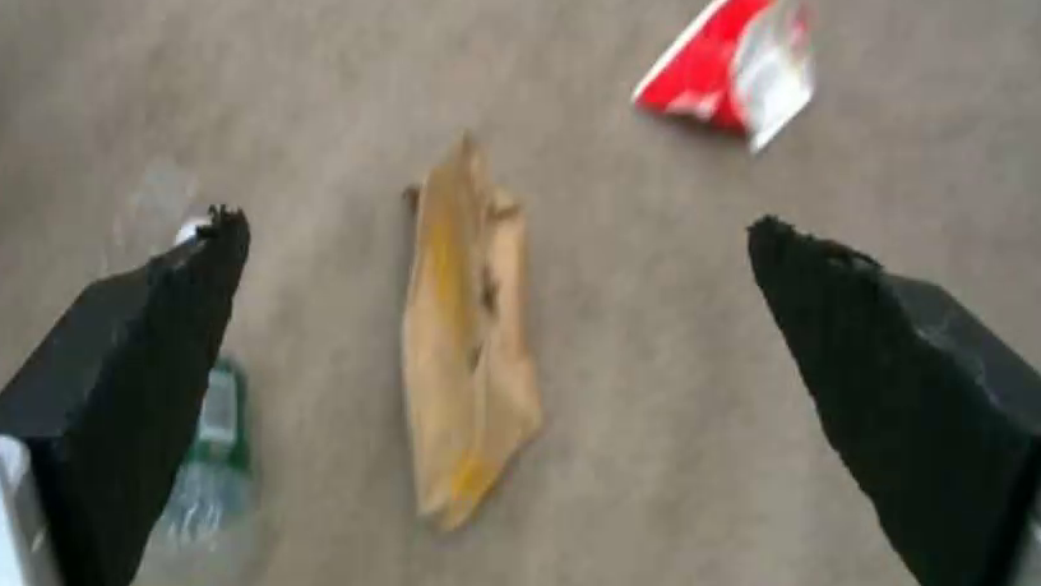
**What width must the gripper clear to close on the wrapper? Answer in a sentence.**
Side to side, the width of the wrapper is about 0.082 m.

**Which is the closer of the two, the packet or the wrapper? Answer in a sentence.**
Checking the packet against the wrapper, the one with less depth is the wrapper.

